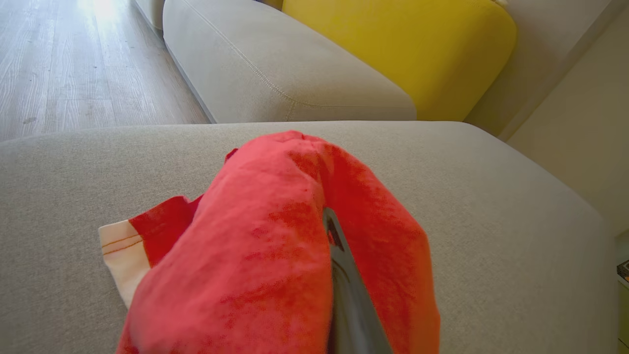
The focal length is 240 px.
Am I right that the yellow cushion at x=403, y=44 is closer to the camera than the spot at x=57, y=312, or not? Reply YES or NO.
NO
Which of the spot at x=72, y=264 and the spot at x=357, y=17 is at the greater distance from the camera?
Farther: the spot at x=357, y=17
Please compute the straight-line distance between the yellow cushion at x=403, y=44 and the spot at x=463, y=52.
Somewhere around 202 mm.
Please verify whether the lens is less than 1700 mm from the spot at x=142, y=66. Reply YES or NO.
YES
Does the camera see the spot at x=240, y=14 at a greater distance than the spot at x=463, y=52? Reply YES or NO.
YES
